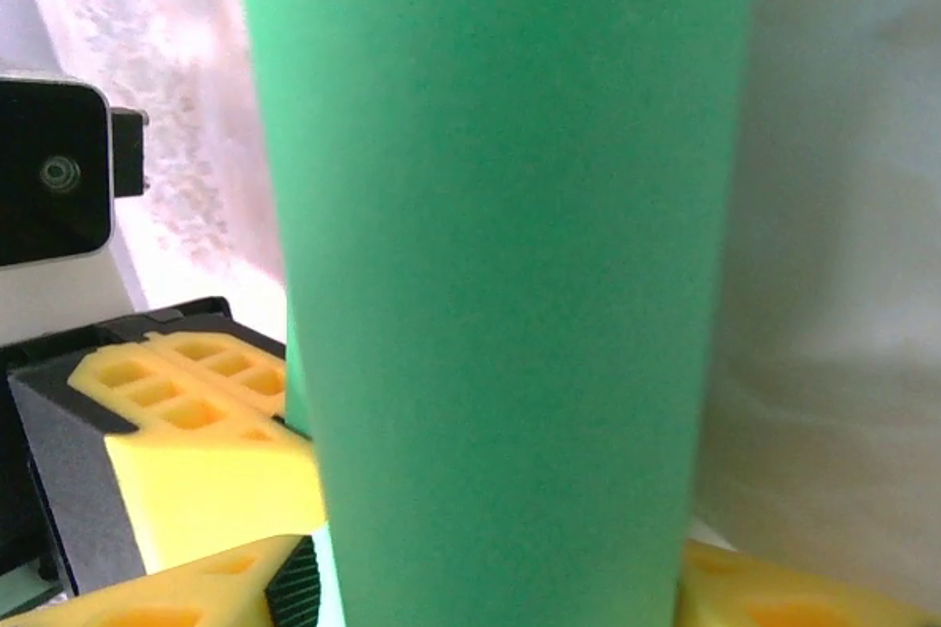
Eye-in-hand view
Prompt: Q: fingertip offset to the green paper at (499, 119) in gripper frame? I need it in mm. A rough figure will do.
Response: 1 to the right, then 66 up, then 20 back

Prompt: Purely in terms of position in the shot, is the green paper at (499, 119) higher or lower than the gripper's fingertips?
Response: higher

